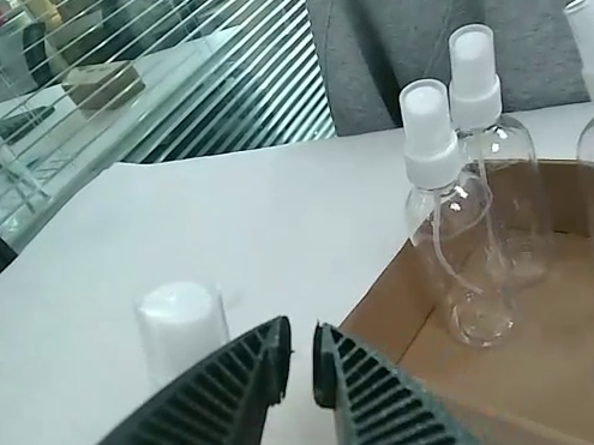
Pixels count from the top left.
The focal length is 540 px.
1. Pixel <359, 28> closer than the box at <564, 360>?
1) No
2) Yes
1
